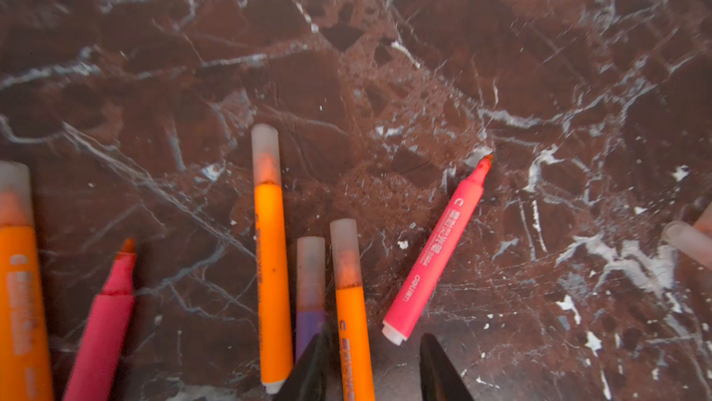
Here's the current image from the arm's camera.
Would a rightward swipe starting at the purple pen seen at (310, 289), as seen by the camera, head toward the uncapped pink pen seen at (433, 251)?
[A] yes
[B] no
A
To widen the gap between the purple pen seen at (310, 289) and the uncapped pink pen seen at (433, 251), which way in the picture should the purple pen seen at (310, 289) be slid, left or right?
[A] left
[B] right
A
